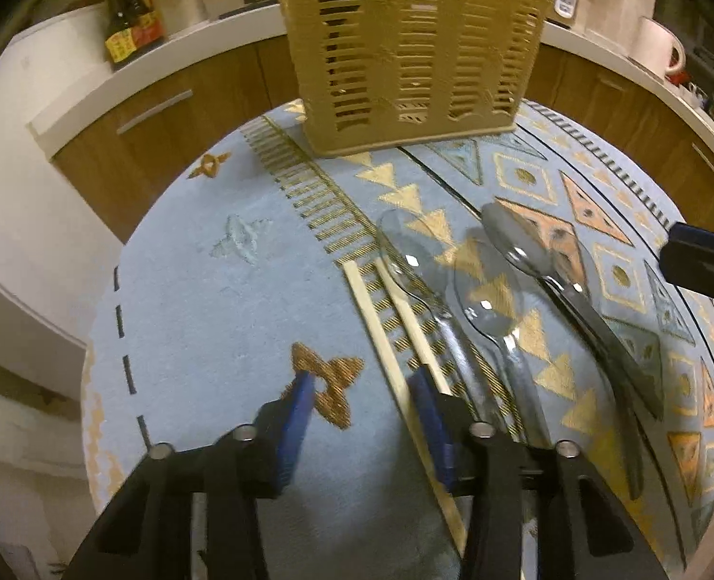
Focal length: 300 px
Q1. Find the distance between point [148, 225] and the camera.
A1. 18.9 cm

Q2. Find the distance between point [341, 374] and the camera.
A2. 12.8 cm

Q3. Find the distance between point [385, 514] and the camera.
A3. 9.7 cm

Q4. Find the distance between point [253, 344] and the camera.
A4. 13.8 cm

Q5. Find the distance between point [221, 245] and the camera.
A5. 16.9 cm

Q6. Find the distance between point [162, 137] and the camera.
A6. 34.6 cm

